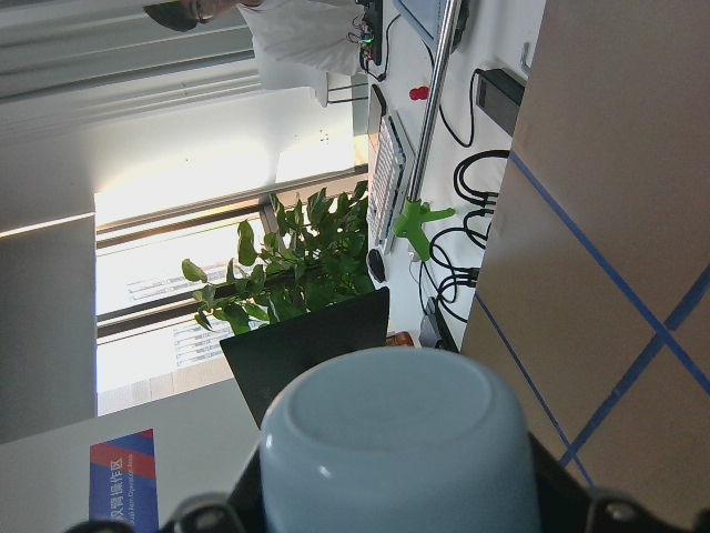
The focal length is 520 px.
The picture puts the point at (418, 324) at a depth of 1.293 metres.
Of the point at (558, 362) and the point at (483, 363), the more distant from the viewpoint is the point at (483, 363).
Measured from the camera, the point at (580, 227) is 0.461 metres away.
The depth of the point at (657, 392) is 0.420 metres.
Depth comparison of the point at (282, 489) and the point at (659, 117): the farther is the point at (659, 117).
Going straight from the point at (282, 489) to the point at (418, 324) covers 1.209 metres.
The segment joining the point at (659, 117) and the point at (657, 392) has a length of 0.220 metres.
